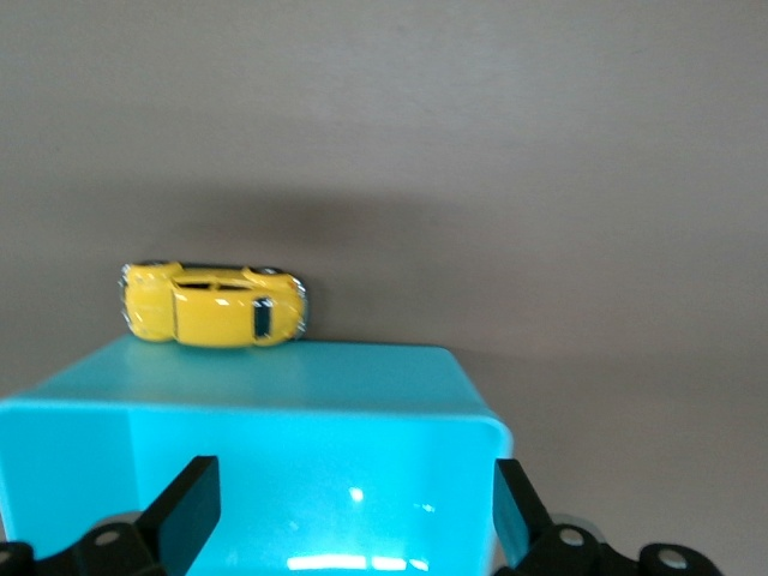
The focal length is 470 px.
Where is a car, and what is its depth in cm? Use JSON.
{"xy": [214, 305], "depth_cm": 26.3}
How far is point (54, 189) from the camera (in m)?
0.271
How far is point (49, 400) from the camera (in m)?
0.207
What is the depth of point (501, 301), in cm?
30.7
